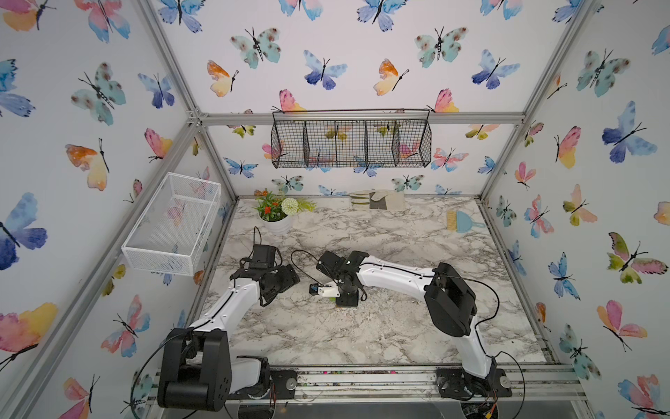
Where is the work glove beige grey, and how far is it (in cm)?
(389, 199), 122.6 cm
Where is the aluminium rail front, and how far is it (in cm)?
(420, 381), 76.5 cm
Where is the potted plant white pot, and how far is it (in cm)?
(283, 225), 104.7 cm
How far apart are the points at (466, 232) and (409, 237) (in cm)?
24.6
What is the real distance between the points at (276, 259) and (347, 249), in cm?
27.7
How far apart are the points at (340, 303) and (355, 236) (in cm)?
37.4
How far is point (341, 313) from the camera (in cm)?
89.0
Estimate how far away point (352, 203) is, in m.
1.205
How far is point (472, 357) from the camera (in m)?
0.599
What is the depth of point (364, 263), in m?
0.617
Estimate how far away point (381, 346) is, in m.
0.825
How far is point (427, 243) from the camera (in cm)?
107.6
